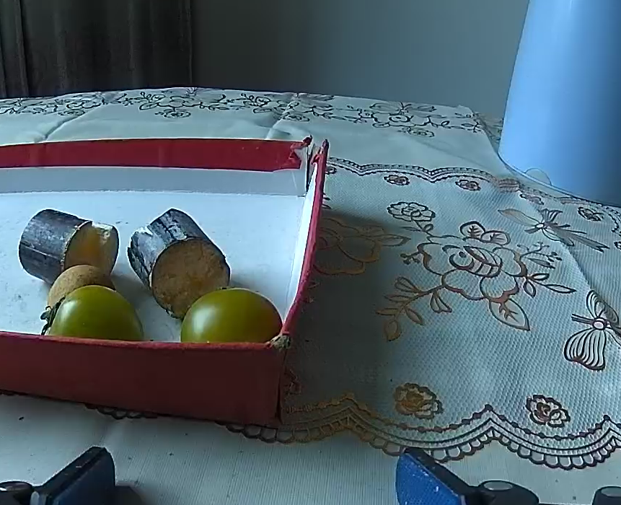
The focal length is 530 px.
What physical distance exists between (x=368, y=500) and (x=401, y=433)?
3.1 centimetres

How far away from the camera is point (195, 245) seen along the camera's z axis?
213mm

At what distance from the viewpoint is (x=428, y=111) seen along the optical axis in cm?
59.7

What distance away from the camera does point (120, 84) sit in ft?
3.930

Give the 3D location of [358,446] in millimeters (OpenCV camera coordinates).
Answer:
(16, 63, 168)

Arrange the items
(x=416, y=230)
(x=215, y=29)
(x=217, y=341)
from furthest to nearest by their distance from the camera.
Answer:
(x=215, y=29) → (x=416, y=230) → (x=217, y=341)

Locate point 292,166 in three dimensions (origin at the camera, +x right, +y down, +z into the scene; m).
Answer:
(-0.010, -0.051, 0.320)

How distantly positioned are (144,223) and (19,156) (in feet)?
0.387

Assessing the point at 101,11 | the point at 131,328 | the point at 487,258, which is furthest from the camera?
the point at 101,11

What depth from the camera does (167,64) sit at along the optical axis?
4.220ft

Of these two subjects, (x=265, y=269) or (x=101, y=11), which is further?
(x=101, y=11)

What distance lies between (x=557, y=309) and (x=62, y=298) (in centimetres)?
22.4

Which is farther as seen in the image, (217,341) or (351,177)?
(351,177)

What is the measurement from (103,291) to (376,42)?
42.24 inches

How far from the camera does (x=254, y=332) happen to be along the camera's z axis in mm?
171

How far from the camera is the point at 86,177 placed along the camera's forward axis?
1.065 ft

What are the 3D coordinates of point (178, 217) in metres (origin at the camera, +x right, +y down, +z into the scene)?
(-0.056, -0.016, 0.225)

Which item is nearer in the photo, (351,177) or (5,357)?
(5,357)

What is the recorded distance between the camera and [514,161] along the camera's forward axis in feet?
1.448

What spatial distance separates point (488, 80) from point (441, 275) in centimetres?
92.7

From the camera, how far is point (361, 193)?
360 mm

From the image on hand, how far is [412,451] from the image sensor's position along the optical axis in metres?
0.134

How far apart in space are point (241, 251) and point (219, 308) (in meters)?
0.096
